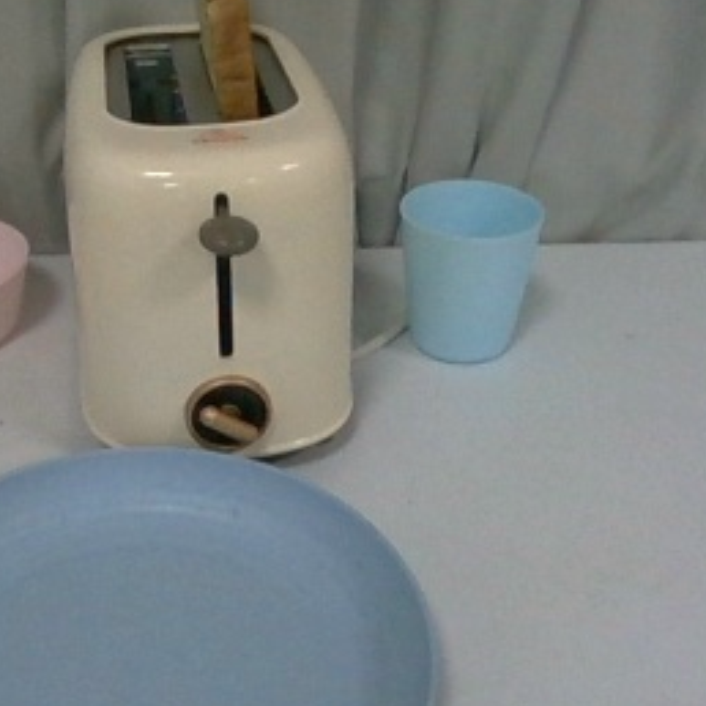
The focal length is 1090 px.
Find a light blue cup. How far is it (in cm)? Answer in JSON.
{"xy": [469, 231], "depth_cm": 62.9}
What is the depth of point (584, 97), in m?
0.666
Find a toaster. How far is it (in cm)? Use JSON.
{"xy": [209, 225], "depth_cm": 44.8}
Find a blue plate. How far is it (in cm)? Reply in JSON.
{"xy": [165, 655], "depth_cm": 42.4}
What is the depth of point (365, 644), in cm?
42.0
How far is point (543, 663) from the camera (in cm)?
42.6
